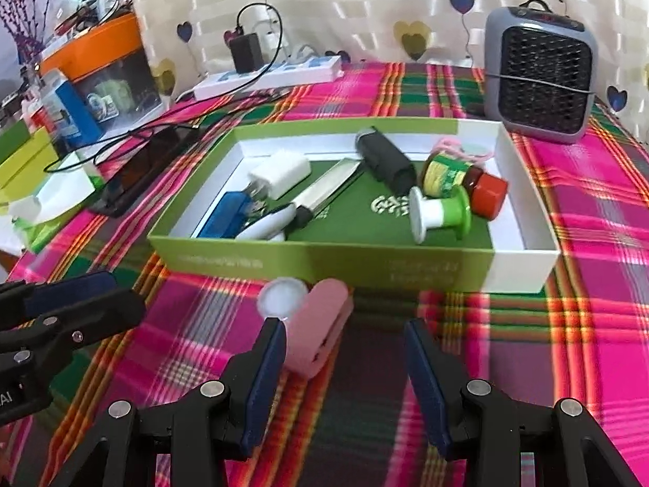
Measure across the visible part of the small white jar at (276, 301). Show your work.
Actual size ≈ 2.7 cm
Edges: (262, 316), (299, 279)
Apparent size = √((299 − 262)² + (316 − 279)²) = 52 px
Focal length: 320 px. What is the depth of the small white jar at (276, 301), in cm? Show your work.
Depth = focal length × actual size / apparent size = 320 × 2.7 / 52 = 16.6 cm
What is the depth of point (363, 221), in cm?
21.4
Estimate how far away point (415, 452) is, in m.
0.12
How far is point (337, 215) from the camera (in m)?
0.22
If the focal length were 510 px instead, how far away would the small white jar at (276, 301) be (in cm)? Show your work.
Depth = focal length × actual size / apparent size = 510 × 2.7 / 52 = 26.5 cm
